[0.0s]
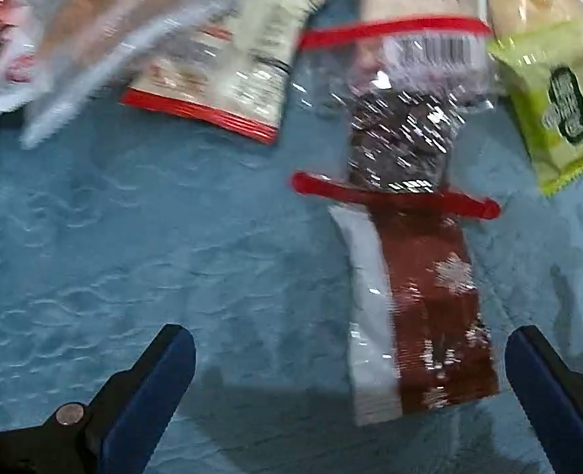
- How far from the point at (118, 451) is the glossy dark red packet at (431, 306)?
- Straight-line distance, the glossy dark red packet at (431, 306) to the point at (118, 451): 106 millimeters.
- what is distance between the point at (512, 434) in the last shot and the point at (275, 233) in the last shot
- Going straight from the point at (512, 434) in the last shot to the point at (275, 233) in the last shot covers 129 millimeters.
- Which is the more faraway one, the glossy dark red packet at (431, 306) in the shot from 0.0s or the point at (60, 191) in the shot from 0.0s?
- Between the point at (60, 191) in the shot from 0.0s and the glossy dark red packet at (431, 306) in the shot from 0.0s, the one that lies farther from the camera is the point at (60, 191) in the shot from 0.0s.
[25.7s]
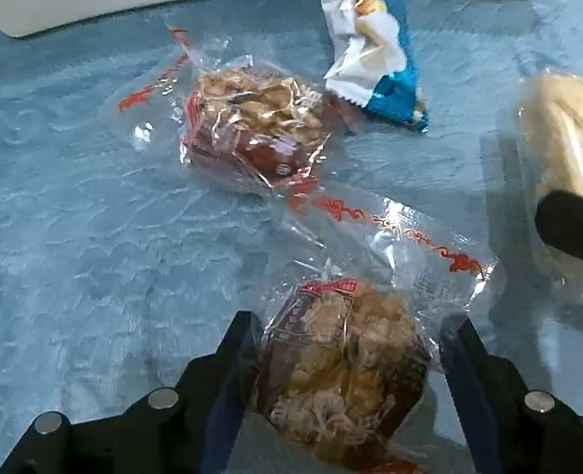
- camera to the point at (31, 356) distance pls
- Along the camera's viewing axis, the point at (31, 356) is 135 millimeters out.
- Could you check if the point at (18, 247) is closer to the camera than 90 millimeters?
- No
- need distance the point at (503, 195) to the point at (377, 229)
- The 3D distance between the point at (503, 195) and the point at (377, 229) comes to 78 millimeters.
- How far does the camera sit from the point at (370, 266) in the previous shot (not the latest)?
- Along the camera's viewing axis, the point at (370, 266) in the previous shot (not the latest) is 139 millimeters out.
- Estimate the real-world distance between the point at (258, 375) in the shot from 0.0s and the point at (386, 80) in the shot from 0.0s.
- The distance separating the point at (258, 375) in the shot from 0.0s and the point at (386, 80) in the shot from 0.0s is roughly 124 millimeters.
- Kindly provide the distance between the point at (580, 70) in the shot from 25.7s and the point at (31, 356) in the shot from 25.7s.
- The distance of the point at (580, 70) in the shot from 25.7s from the point at (31, 356) in the shot from 25.7s is about 300 millimeters.
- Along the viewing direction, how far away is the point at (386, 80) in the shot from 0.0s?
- Seen from the camera, the point at (386, 80) in the shot from 0.0s lies at a depth of 149 millimeters.
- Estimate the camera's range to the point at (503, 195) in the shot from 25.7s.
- Relative to the camera, the point at (503, 195) in the shot from 25.7s sits at a depth of 154 millimeters.
